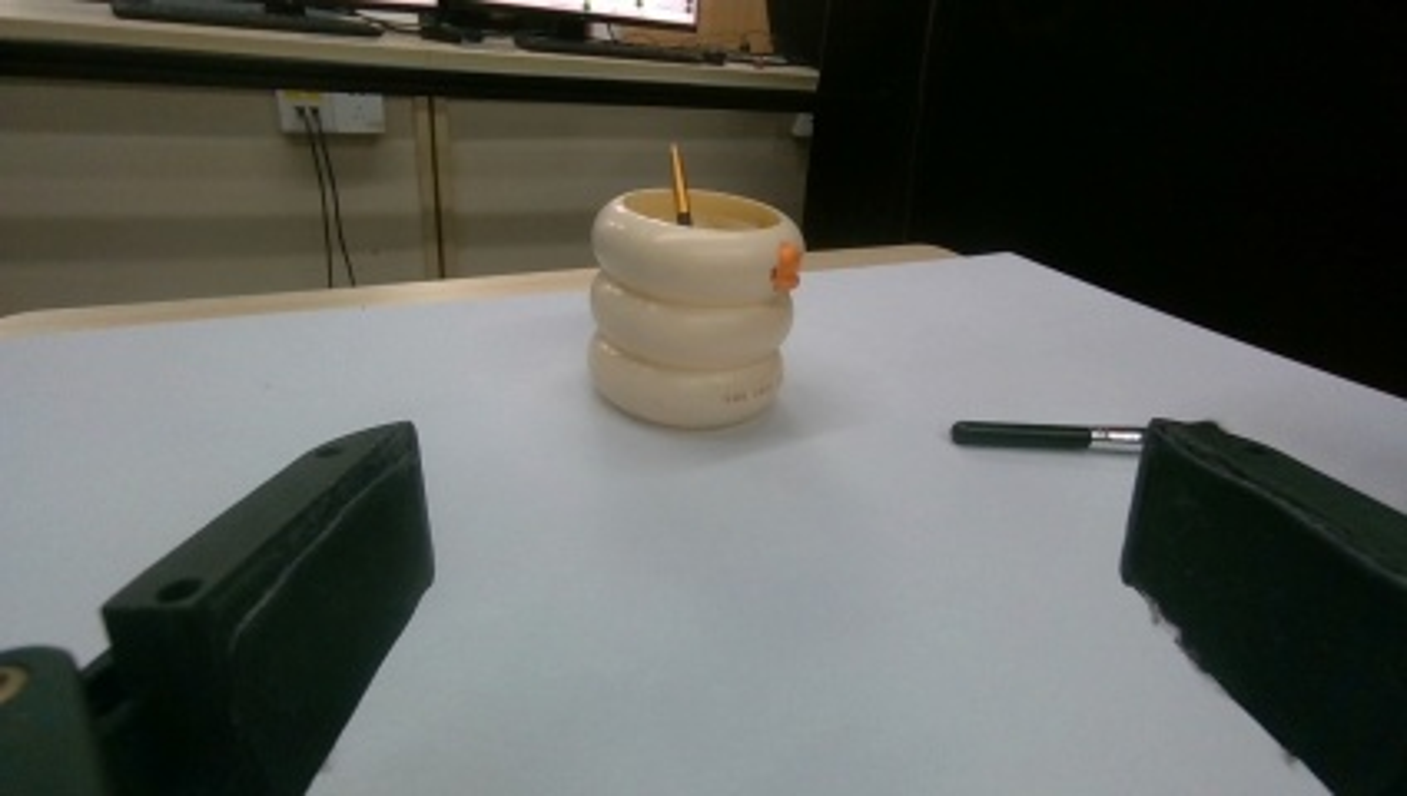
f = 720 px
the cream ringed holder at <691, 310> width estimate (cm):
9
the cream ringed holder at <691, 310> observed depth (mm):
324
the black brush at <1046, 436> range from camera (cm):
37
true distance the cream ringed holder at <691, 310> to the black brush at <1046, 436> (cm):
20
